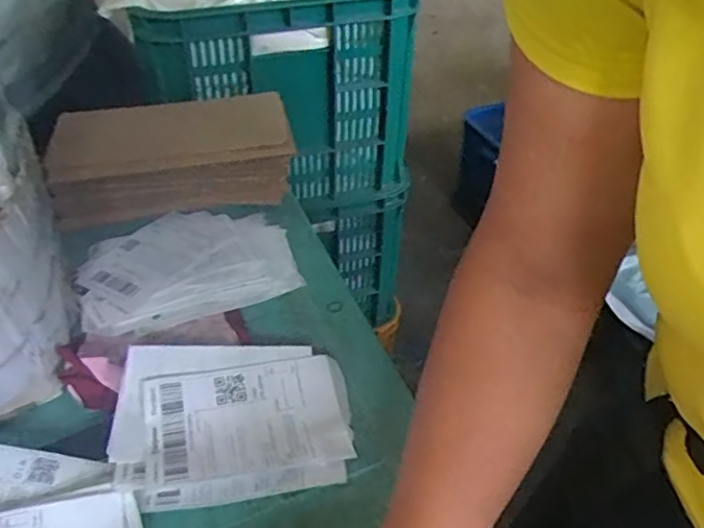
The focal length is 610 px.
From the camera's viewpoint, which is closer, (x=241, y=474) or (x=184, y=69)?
(x=241, y=474)

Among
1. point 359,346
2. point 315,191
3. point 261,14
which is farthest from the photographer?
point 315,191

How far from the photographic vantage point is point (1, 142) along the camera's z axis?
0.490 meters

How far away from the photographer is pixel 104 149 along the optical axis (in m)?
0.632

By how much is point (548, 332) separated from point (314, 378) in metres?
0.233

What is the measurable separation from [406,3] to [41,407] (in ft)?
1.994

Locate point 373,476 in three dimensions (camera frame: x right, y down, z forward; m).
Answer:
(0.016, 0.158, 0.455)

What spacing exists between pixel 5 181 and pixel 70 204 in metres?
0.158

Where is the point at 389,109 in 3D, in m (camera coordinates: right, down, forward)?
(0.052, -0.217, 0.855)

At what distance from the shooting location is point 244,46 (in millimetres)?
742

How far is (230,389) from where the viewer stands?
1.632 ft

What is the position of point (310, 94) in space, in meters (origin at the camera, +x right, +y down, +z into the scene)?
(-0.054, -0.222, 0.799)

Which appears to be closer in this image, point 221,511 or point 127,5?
point 221,511

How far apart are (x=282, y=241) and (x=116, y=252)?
17.1 centimetres

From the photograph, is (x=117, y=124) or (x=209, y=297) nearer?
(x=209, y=297)

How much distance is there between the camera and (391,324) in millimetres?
1152

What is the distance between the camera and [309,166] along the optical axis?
2.885ft

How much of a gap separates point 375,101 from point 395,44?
3.21 inches

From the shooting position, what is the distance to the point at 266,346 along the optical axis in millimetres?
525

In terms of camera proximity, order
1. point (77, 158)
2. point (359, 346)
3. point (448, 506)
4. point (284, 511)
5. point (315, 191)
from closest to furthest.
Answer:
point (448, 506), point (284, 511), point (359, 346), point (77, 158), point (315, 191)

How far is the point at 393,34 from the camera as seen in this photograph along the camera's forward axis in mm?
775

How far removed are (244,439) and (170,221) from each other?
0.298 metres

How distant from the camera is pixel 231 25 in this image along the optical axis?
70.3cm
